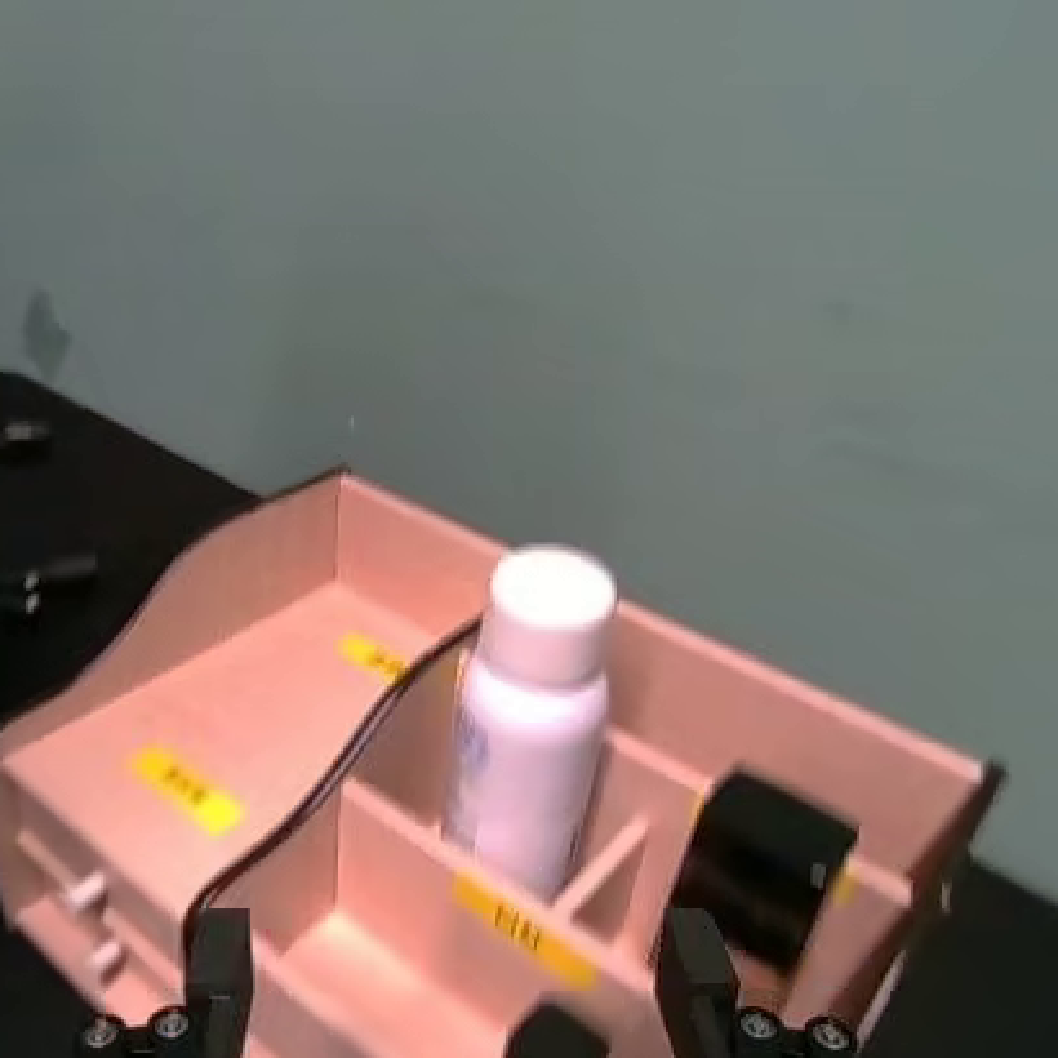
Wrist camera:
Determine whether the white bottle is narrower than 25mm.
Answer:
No.
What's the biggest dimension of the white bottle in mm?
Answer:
The physical length of the white bottle comes to roughly 102mm.
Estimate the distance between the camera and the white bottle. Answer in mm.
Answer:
From the look of it, the white bottle is 279mm from the camera.
